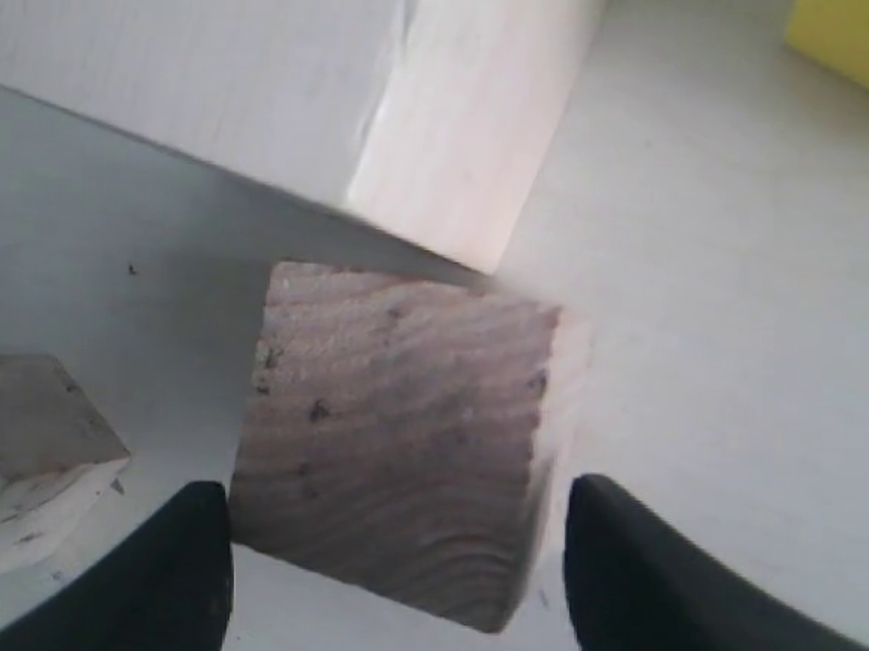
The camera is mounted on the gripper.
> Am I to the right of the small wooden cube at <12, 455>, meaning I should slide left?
yes
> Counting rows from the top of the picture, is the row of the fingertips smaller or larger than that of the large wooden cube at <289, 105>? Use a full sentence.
The row number is larger for the fingertips.
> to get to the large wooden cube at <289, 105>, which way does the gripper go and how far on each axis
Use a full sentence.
The TCP reaches the large wooden cube at <289, 105> after a tool-frame translation of 1.4 centimeters to the left, 6.8 centimeters up and 0.8 centimeters back.
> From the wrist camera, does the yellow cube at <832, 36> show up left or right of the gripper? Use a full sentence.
To line up with the yellow cube at <832, 36>, the gripper must shift right.
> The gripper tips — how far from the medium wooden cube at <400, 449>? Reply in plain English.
Distance from the fingertips to the medium wooden cube at <400, 449>: 1.7 centimeters.
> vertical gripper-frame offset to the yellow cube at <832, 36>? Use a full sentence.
In the eye-in-hand camera, the up/down gap between the gripper's aim and the yellow cube at <832, 36> is 7.6 centimeters up.
